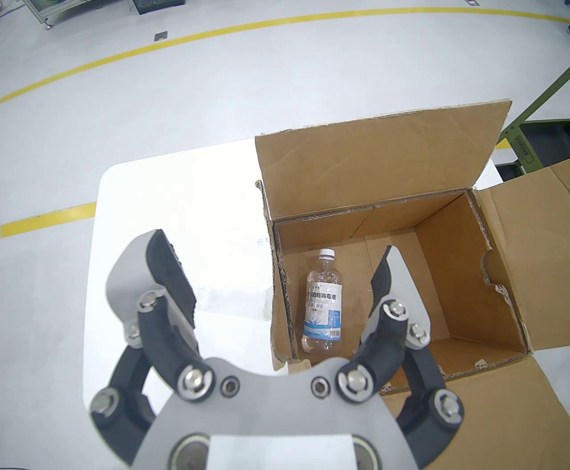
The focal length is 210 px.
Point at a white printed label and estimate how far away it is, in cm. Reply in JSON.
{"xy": [323, 310], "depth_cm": 35.4}
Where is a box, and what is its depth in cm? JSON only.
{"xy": [487, 260], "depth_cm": 29.0}
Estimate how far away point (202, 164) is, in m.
0.534
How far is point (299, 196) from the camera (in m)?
0.286
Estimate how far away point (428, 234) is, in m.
0.408
